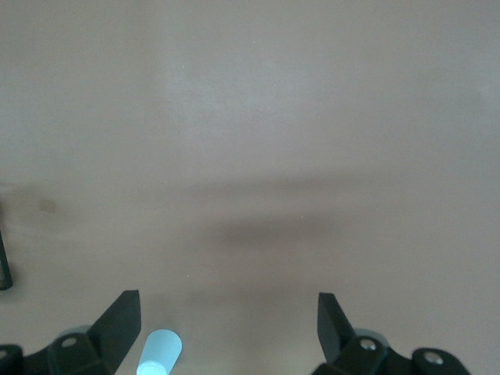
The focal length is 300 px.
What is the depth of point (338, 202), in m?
0.58
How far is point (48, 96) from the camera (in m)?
0.54
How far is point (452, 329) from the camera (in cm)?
62.5
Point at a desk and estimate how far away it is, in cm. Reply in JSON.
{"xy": [312, 117], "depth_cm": 55.0}
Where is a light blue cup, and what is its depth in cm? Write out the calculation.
Location: (158, 353)
Endpoints: (143, 348), (177, 360)
Apparent size = sqrt((177 - 143)^2 + (360 - 348)^2) = 36 px
Actual size: about 7.0 cm
Depth = focal length * actual size / apparent size = 300 * 7.0 / 36 = 58.3 cm
